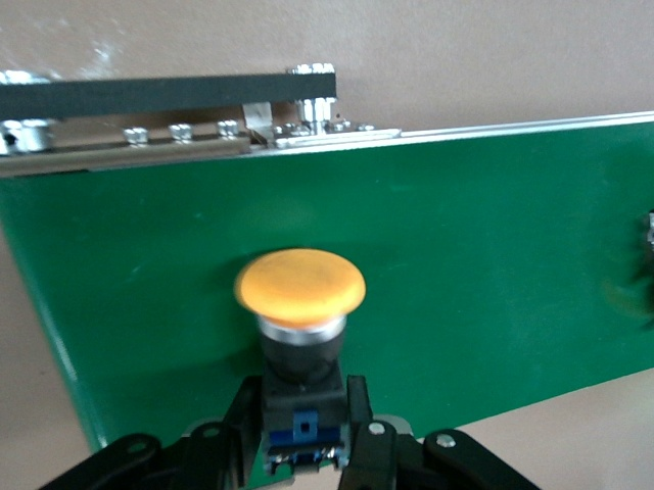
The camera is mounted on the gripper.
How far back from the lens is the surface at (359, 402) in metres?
0.136
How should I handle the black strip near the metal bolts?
Keep fingers clear if it moves.
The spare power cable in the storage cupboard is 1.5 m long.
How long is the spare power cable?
1.5 m
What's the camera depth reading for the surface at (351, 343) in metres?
0.167
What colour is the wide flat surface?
The wide flat surface is green.
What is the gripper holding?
It is holding a push button with a rounded yellow-orange cap.
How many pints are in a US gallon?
8 pints
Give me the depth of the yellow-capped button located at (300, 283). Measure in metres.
0.119
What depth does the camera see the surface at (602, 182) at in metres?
0.179
